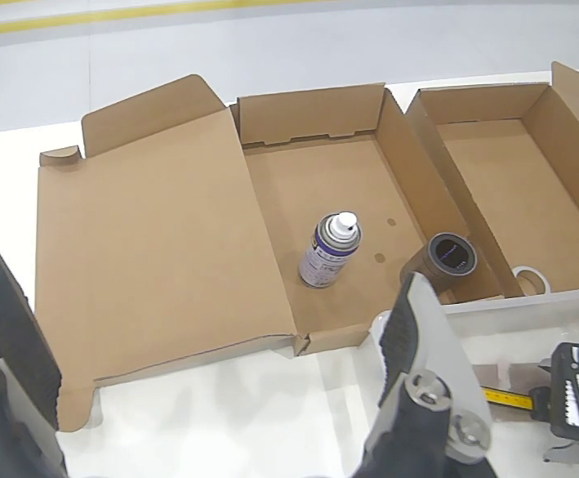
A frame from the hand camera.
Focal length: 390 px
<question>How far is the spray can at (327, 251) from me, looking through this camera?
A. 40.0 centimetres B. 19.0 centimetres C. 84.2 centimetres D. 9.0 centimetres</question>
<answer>A.</answer>
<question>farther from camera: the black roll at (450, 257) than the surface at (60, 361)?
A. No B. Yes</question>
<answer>B.</answer>
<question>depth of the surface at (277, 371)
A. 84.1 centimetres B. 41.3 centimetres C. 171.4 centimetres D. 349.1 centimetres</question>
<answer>B.</answer>
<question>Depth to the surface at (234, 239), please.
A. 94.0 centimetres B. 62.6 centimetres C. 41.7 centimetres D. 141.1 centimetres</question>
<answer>C.</answer>
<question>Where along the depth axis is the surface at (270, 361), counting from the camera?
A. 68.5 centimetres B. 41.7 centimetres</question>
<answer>B.</answer>
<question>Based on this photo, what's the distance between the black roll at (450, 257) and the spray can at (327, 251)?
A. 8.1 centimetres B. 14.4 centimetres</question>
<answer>B.</answer>
